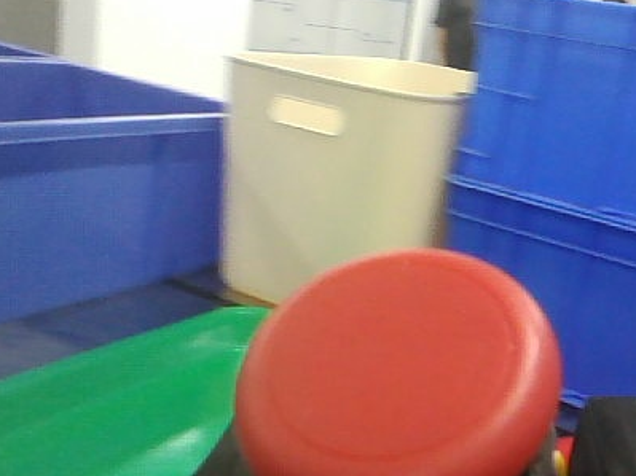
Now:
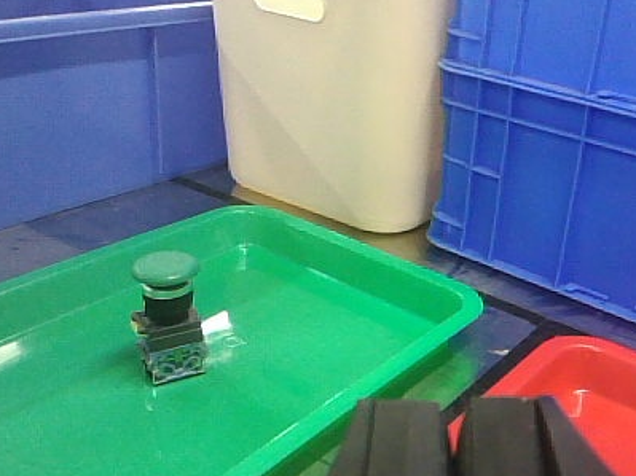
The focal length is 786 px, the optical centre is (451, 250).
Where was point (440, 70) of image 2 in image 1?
[448, 184]
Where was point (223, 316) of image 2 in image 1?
hidden
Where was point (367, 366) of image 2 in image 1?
hidden
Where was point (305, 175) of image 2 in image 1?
[304, 280]
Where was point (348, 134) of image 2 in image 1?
[353, 240]
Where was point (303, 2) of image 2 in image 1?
[321, 117]
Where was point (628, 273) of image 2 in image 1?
[627, 379]
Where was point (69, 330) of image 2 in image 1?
[79, 424]
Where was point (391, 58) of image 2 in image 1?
[402, 170]
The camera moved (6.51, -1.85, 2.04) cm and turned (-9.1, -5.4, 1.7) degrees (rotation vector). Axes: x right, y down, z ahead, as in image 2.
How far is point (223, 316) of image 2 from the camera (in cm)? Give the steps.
Same point in image 1: hidden, so can't triangulate
Depth ≈ 56.5 cm
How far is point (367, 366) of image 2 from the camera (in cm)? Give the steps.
Same point in image 1: hidden, so can't triangulate
Depth ≈ 52.3 cm
